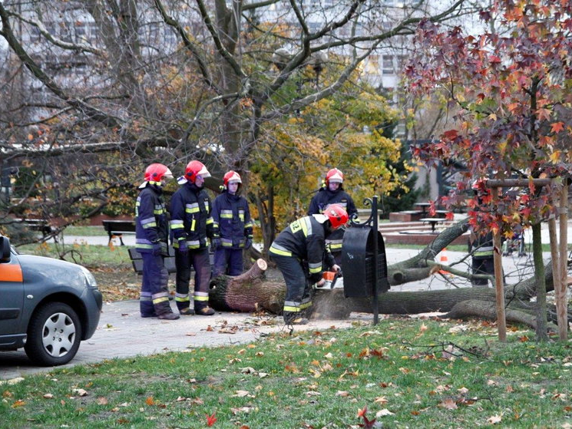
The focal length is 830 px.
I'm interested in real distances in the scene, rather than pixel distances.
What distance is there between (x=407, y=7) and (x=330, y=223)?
284 inches

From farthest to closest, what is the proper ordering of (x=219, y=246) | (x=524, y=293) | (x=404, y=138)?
(x=404, y=138) > (x=219, y=246) > (x=524, y=293)

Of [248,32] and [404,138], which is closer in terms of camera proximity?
[248,32]

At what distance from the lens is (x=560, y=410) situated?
17.9ft

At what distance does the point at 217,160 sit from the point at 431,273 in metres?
5.48

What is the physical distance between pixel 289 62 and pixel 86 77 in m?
4.05

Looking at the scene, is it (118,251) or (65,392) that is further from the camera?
(118,251)

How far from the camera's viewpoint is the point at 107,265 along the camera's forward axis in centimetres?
2089

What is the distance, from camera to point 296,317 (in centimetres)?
1094

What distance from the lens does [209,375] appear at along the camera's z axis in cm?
705

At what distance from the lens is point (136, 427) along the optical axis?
5.33 m

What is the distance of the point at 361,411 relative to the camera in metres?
5.36

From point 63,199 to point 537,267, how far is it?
1278 cm

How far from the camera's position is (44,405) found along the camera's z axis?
19.9 ft

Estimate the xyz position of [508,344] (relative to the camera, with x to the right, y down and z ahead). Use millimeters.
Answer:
(2119, 1242, 7841)

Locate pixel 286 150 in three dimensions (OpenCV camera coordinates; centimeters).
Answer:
(2, -134, 1711)

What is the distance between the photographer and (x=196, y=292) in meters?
12.3

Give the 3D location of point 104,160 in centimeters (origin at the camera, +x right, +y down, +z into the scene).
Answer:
(-404, -119, 1837)

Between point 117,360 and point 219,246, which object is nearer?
point 117,360

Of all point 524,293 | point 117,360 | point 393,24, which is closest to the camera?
point 117,360

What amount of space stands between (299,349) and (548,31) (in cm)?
383

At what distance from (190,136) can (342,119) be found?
3815mm

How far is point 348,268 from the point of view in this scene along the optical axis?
1010 cm
